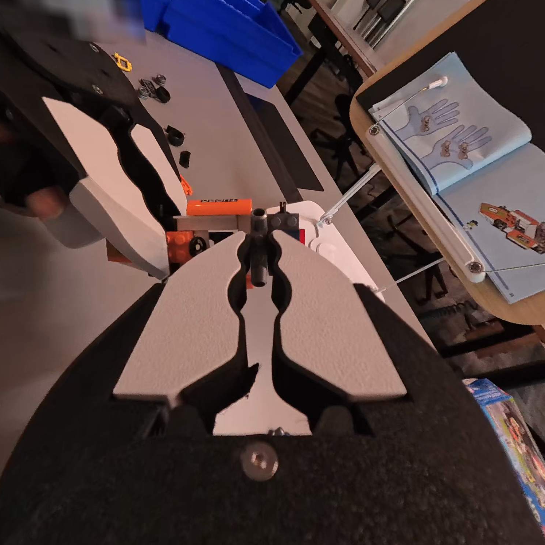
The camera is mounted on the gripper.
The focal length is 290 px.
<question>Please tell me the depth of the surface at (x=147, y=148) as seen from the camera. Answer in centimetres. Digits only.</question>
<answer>16.5</answer>
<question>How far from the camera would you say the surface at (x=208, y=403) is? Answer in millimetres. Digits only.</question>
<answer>70</answer>
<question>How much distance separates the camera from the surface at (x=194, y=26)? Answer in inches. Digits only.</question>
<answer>19.6</answer>
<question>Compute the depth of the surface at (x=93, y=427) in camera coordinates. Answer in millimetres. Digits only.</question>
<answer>58</answer>
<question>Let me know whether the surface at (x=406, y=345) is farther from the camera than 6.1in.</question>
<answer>Nope.</answer>
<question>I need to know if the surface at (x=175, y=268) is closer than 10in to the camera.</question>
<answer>Yep.</answer>
